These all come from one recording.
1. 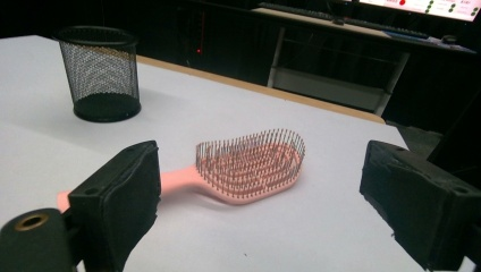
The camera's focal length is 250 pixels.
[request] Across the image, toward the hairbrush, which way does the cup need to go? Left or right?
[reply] right
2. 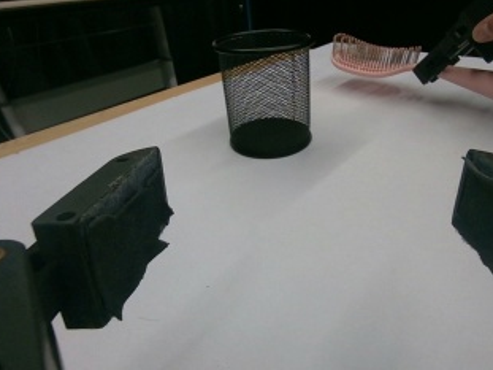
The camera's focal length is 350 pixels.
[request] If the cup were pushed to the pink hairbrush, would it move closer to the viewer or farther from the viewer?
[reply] farther
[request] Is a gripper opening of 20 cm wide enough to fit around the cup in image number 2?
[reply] yes
